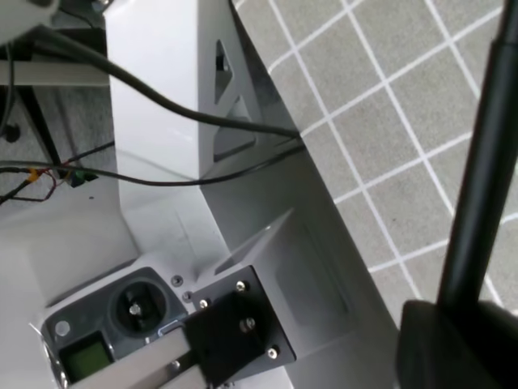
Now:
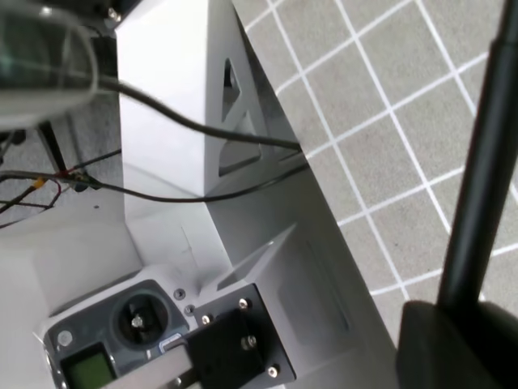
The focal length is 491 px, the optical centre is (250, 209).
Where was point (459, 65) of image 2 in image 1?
[454, 33]
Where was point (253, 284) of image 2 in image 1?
[250, 266]
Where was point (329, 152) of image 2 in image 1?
[324, 129]
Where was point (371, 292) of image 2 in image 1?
[370, 269]
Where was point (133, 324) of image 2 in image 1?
[131, 312]
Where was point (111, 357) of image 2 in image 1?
[110, 346]
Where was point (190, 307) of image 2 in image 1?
[188, 293]
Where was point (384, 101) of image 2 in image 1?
[378, 74]
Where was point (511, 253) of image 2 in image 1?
[511, 222]
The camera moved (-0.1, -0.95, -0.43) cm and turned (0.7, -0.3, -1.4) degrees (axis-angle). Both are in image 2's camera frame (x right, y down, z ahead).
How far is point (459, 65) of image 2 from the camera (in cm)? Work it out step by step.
Same point in image 1: (454, 33)
Lens distortion: small
Corrected for the turn = (454, 33) rotated by (-0.7, 0.3, 1.4) degrees = (460, 44)
Parallax in y = 44 - 65 = -21 px
Pixels from centre = 44 - 209 = -165 px
Depth = (focal length * move down - pixels from centre * move ahead) / parallax = (491 * (-0.95) - (-165) * (-0.43)) / (-21) = (-466.45 - 70.95) / (-21) = -537.4 / (-21) = 25.6 cm
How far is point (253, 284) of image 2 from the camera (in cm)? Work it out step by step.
Same point in image 1: (250, 266)
Lens distortion: small
Corrected for the turn = (250, 266) rotated by (-0.7, 0.3, 1.4) degrees = (251, 272)
Parallax in y = 272 - 284 = -12 px
Pixels from centre = 272 - 209 = 63 px
Depth = (focal length * move down - pixels from centre * move ahead) / parallax = (491 * (-0.95) - 63 * (-0.43)) / (-12) = (-466.45 - (-27.09)) / (-12) = -439.36 / (-12) = 36.6 cm
